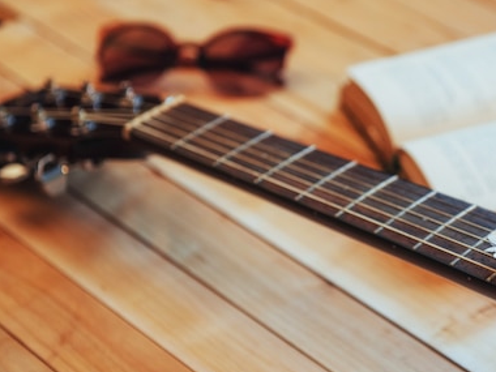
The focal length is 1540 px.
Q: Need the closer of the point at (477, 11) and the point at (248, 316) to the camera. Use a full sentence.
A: Of the point at (248, 316) and the point at (477, 11), the one nearer the lens is the point at (248, 316).
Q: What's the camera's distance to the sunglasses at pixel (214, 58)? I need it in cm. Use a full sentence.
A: The estimated depth of the sunglasses at pixel (214, 58) from the camera is 110.5 cm.
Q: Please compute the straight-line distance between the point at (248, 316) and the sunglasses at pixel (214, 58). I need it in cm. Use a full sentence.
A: In the real scene, the point at (248, 316) and the sunglasses at pixel (214, 58) are separated by 25.0 cm, point to point.
